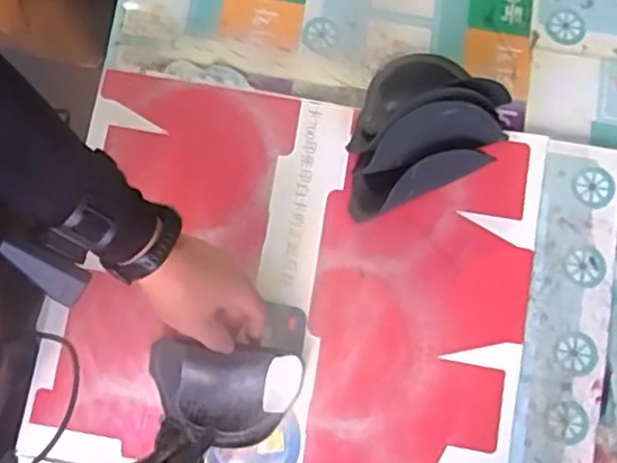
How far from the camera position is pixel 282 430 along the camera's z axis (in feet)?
2.24

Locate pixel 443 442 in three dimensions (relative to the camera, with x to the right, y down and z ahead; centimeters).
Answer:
(12.7, 20.2, 70.5)

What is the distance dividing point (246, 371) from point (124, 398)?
0.407 ft

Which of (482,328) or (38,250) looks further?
(482,328)

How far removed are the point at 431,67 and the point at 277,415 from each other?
0.38 meters

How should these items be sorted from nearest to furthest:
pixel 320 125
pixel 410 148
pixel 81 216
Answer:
1. pixel 81 216
2. pixel 410 148
3. pixel 320 125

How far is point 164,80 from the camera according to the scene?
0.70 meters

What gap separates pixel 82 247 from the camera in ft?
1.61

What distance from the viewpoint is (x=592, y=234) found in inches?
29.03

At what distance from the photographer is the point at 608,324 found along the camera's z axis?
2.388 feet

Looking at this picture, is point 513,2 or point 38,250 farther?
point 513,2

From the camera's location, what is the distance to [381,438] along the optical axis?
698mm

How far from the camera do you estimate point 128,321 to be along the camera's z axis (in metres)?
0.67

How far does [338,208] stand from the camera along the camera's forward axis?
0.70 meters

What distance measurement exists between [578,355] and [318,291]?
25.7 centimetres

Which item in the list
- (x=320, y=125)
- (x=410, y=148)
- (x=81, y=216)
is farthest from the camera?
(x=320, y=125)

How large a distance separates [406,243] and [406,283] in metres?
0.04

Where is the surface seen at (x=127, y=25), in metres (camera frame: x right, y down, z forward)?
(-0.195, -0.223, 0.712)

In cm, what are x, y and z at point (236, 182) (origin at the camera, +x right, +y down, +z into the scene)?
(-7.4, -5.0, 69.5)

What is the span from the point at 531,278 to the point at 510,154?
0.12 metres

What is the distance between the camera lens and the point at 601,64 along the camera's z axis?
0.77 metres

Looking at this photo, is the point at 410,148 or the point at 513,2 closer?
the point at 410,148

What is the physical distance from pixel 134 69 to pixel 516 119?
0.41m
